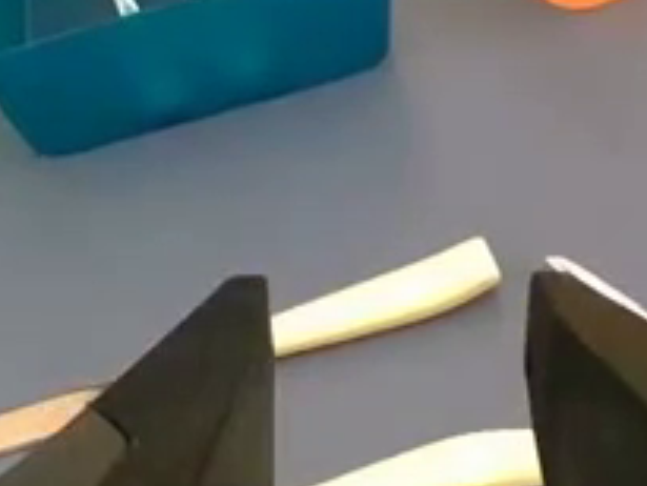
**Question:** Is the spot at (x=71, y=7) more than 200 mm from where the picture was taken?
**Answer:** yep

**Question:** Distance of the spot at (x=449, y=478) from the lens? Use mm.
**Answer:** 314 mm

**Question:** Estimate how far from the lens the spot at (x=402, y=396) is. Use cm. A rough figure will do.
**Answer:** 35 cm

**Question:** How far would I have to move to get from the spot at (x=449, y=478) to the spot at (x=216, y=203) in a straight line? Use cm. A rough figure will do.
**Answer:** 16 cm

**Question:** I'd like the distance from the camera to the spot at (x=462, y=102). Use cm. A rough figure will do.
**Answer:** 43 cm

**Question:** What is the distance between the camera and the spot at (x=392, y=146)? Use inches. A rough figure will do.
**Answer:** 17 in

